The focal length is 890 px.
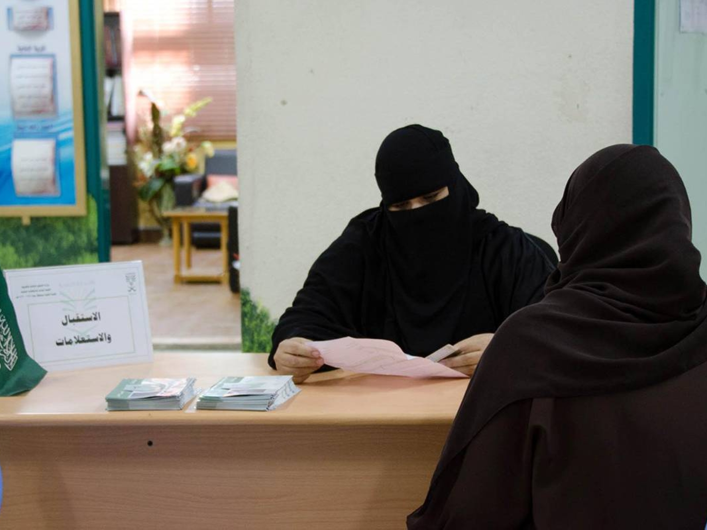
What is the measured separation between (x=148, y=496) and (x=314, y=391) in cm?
46

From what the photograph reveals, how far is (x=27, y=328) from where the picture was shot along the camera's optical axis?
2.40 meters

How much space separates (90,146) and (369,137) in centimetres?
143

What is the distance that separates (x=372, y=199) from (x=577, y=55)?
102cm

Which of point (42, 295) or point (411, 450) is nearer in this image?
point (411, 450)

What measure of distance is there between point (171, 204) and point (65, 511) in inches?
311

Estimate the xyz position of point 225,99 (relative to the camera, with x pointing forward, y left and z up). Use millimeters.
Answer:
(10904, 1562, 2020)

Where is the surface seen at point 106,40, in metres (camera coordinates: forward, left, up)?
(10.05, 2.78, 2.52)

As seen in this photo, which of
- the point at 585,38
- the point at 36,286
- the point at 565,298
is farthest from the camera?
the point at 585,38

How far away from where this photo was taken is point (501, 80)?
365 cm

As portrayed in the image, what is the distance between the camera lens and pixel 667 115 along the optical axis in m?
3.70

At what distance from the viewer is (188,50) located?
426 inches

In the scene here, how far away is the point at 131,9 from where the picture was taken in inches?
422

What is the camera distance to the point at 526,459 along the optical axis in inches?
55.2

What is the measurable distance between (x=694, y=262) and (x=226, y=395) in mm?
1069

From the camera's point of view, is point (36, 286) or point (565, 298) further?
point (36, 286)

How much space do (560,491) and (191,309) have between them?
5631 mm

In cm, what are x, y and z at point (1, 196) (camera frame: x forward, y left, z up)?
(435, 171, 33)

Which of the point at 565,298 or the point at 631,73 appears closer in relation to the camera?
the point at 565,298

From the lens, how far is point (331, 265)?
2.52 meters

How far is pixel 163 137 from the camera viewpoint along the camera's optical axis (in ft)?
33.0

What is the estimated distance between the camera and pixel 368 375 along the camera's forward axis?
2301 mm

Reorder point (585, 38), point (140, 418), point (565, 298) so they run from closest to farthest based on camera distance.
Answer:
1. point (565, 298)
2. point (140, 418)
3. point (585, 38)
